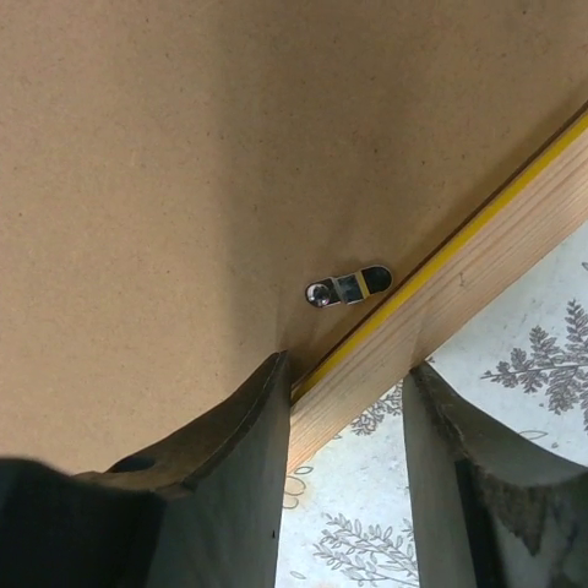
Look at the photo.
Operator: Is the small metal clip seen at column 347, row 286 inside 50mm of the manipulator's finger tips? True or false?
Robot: true
